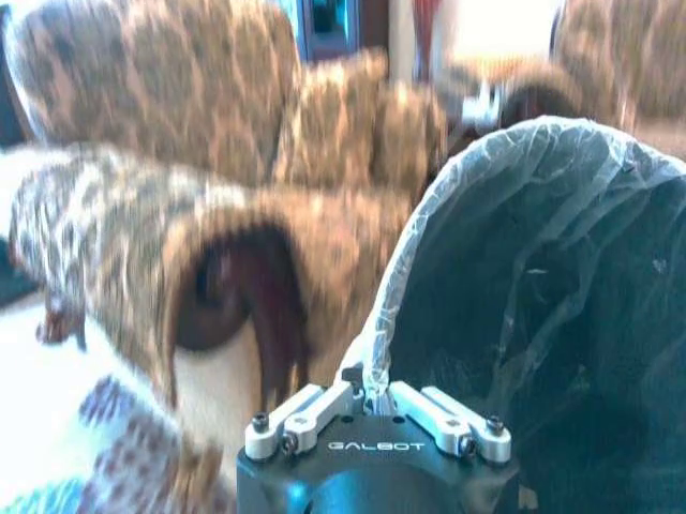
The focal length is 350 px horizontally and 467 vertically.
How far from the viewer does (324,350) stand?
87.0 centimetres

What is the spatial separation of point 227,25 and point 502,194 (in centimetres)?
126.1

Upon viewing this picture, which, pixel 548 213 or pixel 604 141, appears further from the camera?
pixel 548 213

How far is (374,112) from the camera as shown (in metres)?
1.17

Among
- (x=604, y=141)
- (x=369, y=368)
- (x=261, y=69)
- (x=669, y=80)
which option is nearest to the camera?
(x=369, y=368)

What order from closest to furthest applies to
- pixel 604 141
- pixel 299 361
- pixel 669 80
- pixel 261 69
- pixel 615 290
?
1. pixel 604 141
2. pixel 615 290
3. pixel 299 361
4. pixel 261 69
5. pixel 669 80

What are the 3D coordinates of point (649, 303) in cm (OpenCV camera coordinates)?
(19.1, 2.1, 21.8)

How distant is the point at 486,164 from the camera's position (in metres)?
0.20

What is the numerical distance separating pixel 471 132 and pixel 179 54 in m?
1.26

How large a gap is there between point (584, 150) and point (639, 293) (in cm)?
8.2

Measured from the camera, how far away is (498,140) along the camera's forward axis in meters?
0.20

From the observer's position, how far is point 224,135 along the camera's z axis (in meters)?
1.18

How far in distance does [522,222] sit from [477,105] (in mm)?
1578

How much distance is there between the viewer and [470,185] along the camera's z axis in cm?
20.0

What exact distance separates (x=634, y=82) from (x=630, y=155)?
1.71 m

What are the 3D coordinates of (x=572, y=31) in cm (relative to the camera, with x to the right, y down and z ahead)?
(92.7, -70.1, 142.3)

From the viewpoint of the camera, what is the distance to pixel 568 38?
1.41 meters

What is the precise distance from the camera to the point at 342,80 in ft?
3.72

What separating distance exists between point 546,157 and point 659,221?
7.1cm

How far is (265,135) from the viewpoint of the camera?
52.81 inches

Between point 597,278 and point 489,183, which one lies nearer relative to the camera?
point 489,183

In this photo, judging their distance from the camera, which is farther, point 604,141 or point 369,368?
point 604,141

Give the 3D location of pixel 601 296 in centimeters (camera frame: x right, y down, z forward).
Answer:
(17.6, 1.9, 23.9)
